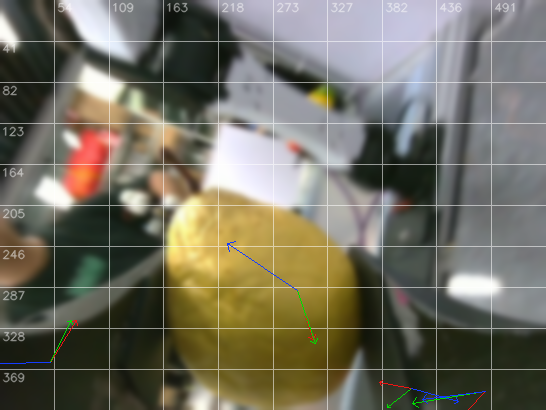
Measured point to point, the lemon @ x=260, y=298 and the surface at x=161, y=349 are 4 centimeters apart.
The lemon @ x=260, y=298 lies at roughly 10 centimeters from the camera.
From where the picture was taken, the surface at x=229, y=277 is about 10 centimeters away.
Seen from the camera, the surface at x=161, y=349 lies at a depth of 11 centimeters.
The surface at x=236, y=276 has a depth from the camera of 10 centimeters.
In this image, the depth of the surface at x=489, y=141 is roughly 43 centimeters.
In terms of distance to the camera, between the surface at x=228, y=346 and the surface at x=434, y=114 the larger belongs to the surface at x=434, y=114.
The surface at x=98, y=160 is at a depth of 322 centimeters.
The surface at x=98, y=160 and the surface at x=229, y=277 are 357 centimeters apart.
